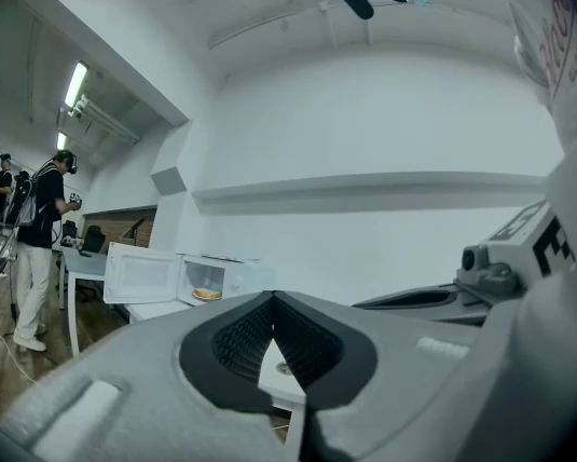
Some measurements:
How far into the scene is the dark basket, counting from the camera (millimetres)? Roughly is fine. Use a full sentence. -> I can't see the dark basket here.
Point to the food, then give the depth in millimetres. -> (207, 294), 720 mm
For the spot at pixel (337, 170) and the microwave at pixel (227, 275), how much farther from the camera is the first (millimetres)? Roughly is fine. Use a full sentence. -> The spot at pixel (337, 170) sits deeper in the scene than the microwave at pixel (227, 275), by 133 mm.
